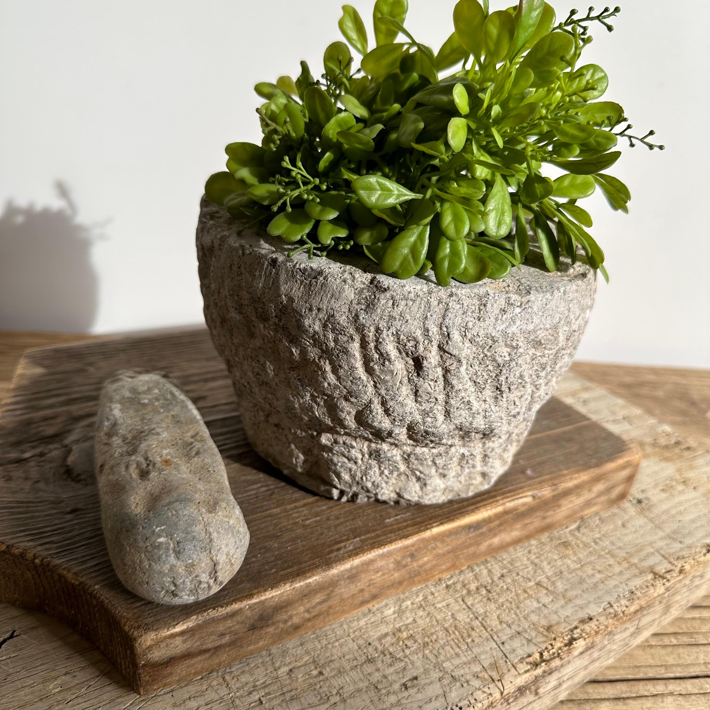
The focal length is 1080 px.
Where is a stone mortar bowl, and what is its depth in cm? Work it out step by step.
Pixel: (385, 364)
Endpoints: (211, 333), (549, 395)
Apparent span = √((549 - 211)² + (395 - 333)²) = 344 px
Physical span ≈ 15.6 cm
Distance from the camera = focal length × physical span / apparent span = 1080 × 15.6 / 344 = 49.0 cm
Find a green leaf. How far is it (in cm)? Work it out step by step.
Pixel: (588, 164)
Endpoints: (549, 162), (620, 156)
Apparent span = √((620 - 549)² + (162 - 156)²) = 71 px
Physical span ≈ 3.1 cm
Distance from the camera = focal length × physical span / apparent span = 1080 × 3.1 / 71 = 47.2 cm
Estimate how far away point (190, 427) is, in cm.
53.9
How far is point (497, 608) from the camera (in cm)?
51.7
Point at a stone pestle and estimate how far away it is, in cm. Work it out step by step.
Pixel: (163, 492)
Endpoints: (129, 371), (195, 600)
Apparent span = √((195 - 129)² + (600 - 371)²) = 238 px
Physical span ≈ 10.7 cm
Distance from the camera = focal length × physical span / apparent span = 1080 × 10.7 / 238 = 48.6 cm
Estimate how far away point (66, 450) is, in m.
0.581
